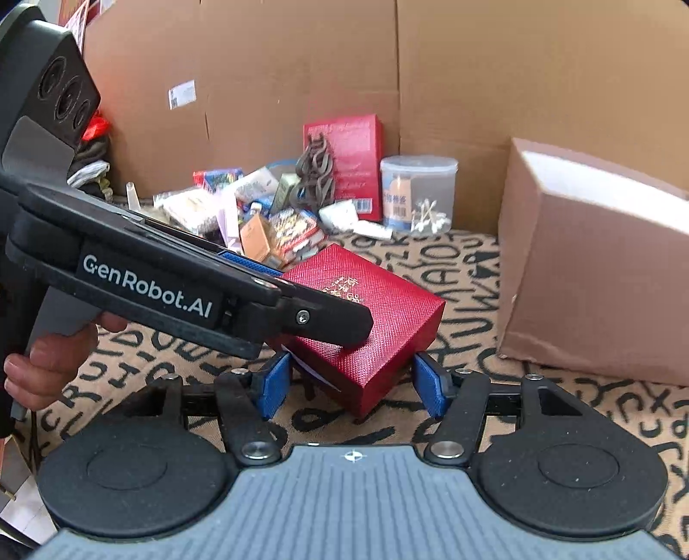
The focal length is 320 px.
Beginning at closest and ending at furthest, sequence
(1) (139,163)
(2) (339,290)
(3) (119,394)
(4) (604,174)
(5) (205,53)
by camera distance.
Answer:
(2) (339,290) → (3) (119,394) → (4) (604,174) → (5) (205,53) → (1) (139,163)

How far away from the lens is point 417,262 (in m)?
0.323

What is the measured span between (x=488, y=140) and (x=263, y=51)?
1.158 ft

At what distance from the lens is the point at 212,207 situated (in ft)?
1.184

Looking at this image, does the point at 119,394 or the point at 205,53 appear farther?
the point at 205,53

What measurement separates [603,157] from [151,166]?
2.673ft

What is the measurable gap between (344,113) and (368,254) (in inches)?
8.49

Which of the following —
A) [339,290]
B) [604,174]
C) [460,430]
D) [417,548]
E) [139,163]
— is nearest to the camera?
[417,548]

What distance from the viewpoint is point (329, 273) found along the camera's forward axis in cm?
15.8

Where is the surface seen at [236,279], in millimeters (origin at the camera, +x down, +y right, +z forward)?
(0, -31, 81)

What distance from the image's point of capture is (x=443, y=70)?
33.1 cm

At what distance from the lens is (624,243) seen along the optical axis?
0.128 metres

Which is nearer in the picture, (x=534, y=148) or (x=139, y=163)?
(x=534, y=148)

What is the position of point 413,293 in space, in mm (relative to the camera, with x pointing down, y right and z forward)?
(7, 27, 147)

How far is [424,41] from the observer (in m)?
0.318

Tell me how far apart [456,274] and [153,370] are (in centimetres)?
27.6

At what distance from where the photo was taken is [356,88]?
383 millimetres

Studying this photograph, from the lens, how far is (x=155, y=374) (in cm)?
19.0

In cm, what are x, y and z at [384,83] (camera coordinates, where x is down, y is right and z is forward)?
(-25.8, 4.0, 36.9)

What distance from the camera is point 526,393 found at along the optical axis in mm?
76

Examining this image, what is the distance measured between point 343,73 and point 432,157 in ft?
0.553

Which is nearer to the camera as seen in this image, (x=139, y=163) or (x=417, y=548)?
(x=417, y=548)

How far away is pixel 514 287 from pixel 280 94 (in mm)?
421
